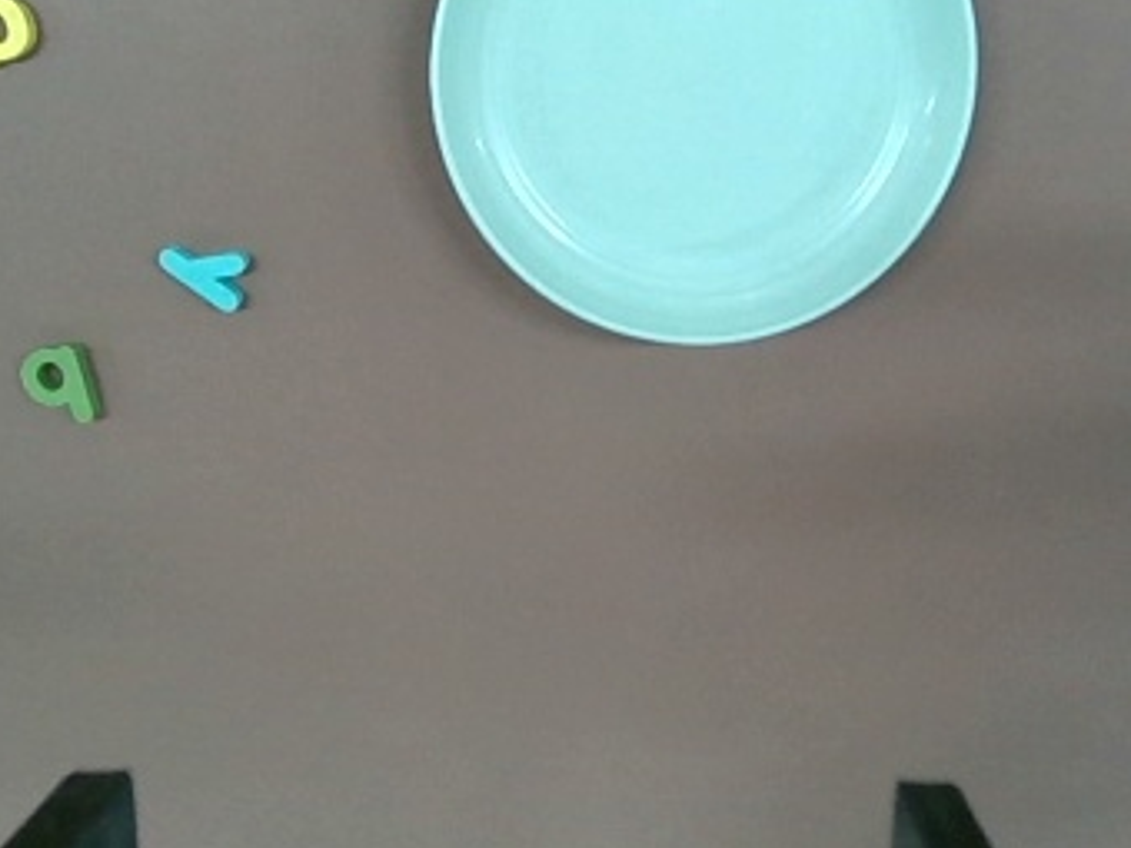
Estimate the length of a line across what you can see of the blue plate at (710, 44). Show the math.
Real size ≈ 19.8 cm
Edge pixels: (434, 68), (976, 68)
Size in pixels = 976 - 434 = 542 px
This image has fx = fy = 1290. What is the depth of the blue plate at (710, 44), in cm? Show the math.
Distance = focal length * real size / size in pixels = 1290 * 19.8 / 542 = 47.1 cm
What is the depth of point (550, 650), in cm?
55.4
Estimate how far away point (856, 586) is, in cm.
55.0
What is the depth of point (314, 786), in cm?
56.9
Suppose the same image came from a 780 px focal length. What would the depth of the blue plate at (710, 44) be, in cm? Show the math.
Distance = focal length * real size / size in pixels = 780 * 19.8 / 542 = 28.5 cm
